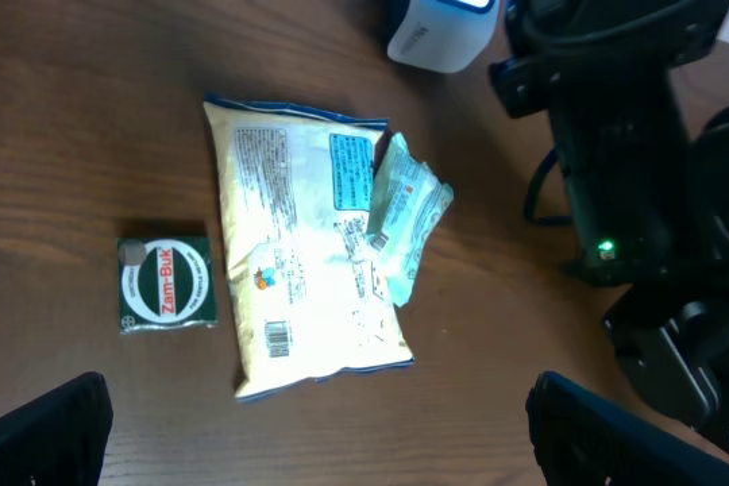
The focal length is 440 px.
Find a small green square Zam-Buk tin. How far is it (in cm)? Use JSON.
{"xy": [166, 265], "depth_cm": 29.4}
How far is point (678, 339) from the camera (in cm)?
20.5
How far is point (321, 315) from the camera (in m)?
0.305
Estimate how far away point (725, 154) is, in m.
0.178
